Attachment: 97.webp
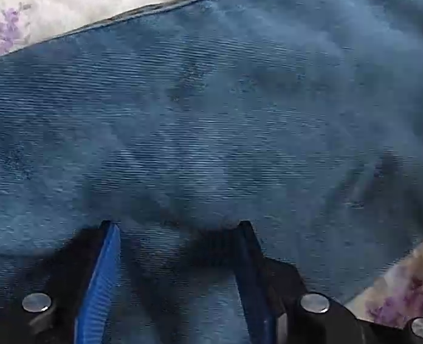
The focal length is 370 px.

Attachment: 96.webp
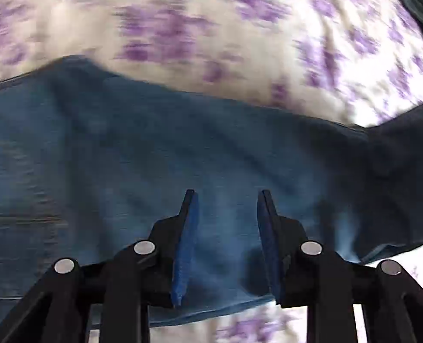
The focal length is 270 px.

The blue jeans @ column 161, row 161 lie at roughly 17 cm from the camera.
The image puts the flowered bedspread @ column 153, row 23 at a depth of 18 cm.
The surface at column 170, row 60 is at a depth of 18 cm.
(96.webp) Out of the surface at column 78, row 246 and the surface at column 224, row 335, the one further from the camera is the surface at column 224, row 335.
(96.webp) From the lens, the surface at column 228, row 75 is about 19 cm away.
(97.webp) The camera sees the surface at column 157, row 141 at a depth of 12 cm.
